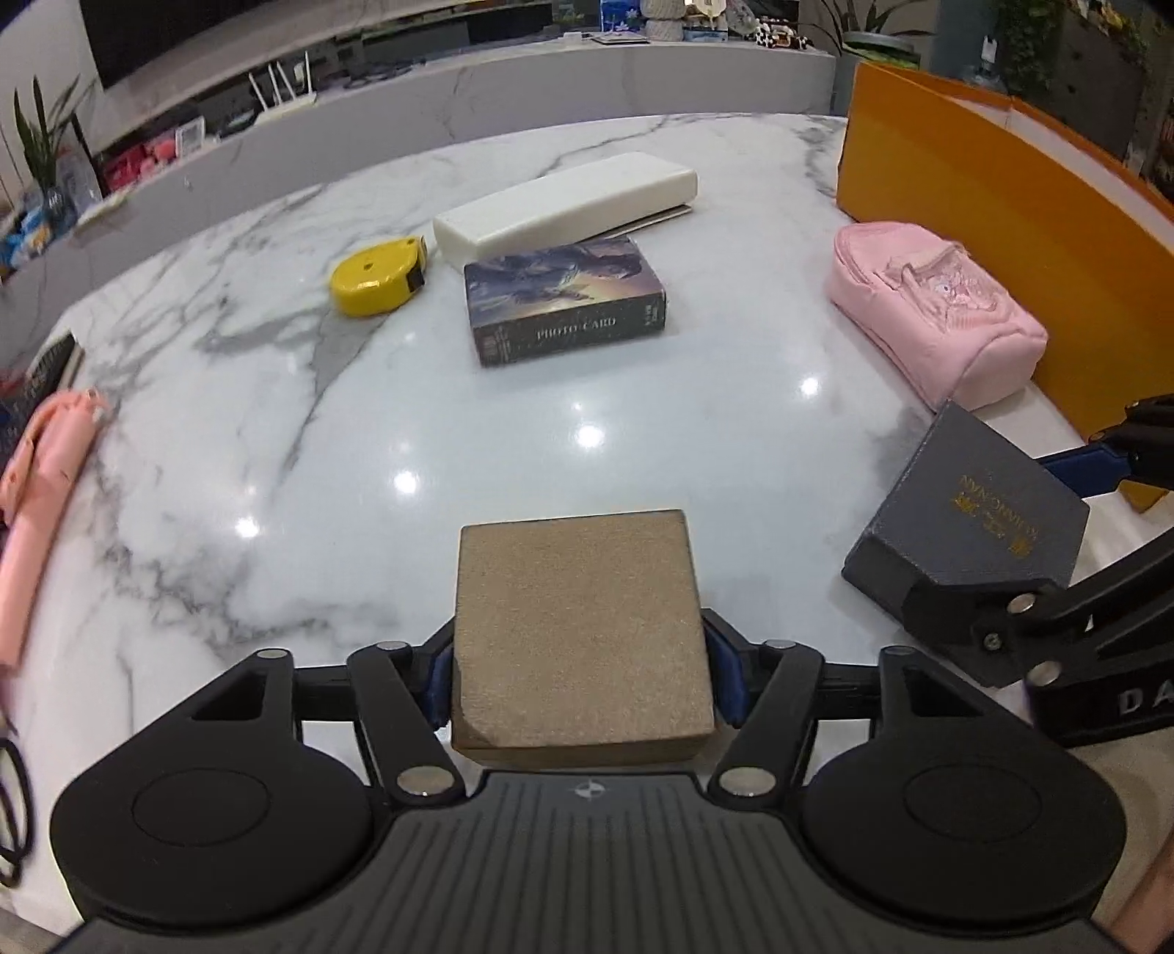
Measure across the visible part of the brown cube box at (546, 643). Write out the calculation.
Real size ≈ 5.6 cm
Opposite edges: (455, 650), (702, 633)
Apparent size = √((702 - 455)² + (650 - 633)²) = 248 px
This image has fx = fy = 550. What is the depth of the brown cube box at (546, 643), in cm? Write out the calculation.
Distance = focal length × real size / apparent size = 550 × 5.6 / 248 = 12.4 cm
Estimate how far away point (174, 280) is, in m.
0.357
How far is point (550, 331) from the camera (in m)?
0.238
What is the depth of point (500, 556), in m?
0.132
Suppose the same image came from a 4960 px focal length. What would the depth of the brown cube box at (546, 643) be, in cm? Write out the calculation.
Distance = focal length × real size / apparent size = 4960 × 5.6 / 248 = 112.0 cm
